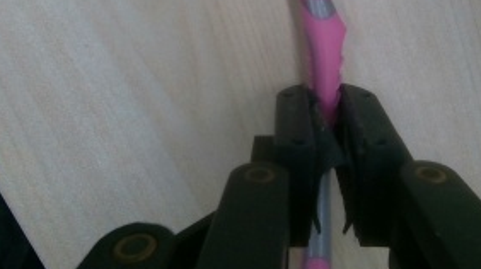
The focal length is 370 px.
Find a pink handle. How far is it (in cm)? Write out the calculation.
Location: (324, 29)
Edge pixels: (323, 18), (335, 118)
Size in pixels = √((335 − 323)² + (118 − 18)²) = 101 px
Real size ≈ 2.5 cm
Depth = focal length × real size ÷ size in pixels = 370 × 2.5 ÷ 101 = 9.2 cm
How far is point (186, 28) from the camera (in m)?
0.108
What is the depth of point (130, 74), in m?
0.109
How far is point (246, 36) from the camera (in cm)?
10.9
